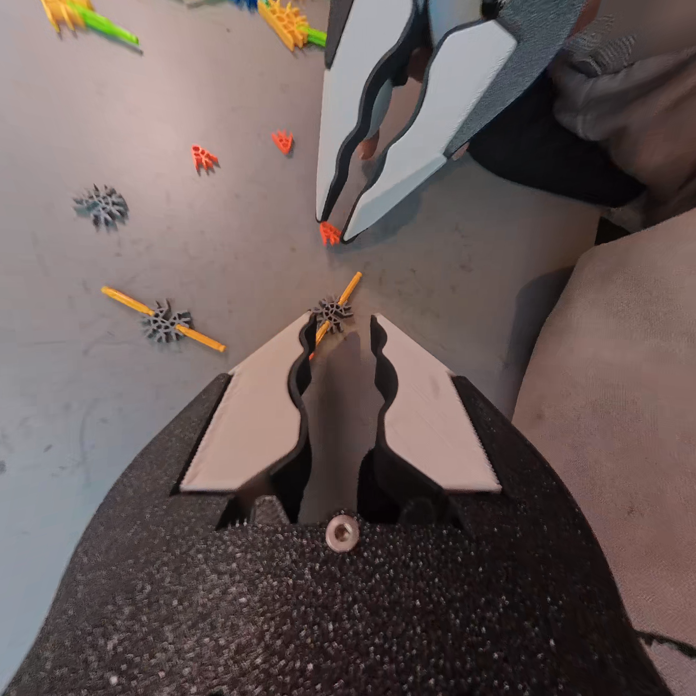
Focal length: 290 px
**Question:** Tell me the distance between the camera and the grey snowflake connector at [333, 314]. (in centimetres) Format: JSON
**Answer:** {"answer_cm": 17.2}

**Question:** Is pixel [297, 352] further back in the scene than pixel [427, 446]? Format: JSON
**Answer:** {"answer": true}

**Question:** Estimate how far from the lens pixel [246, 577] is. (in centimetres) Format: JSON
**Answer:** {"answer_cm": 4.7}

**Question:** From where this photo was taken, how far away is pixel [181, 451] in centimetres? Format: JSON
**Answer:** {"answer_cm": 7.0}

